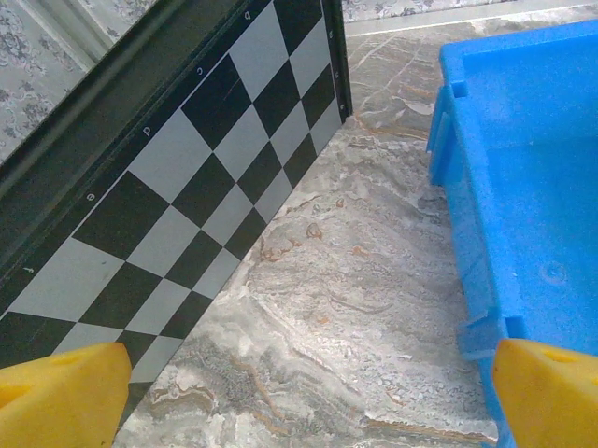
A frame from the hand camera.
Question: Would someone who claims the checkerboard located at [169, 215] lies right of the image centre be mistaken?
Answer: yes

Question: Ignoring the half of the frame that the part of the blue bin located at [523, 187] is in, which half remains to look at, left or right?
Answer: left

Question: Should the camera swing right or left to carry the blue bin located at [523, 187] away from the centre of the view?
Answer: left

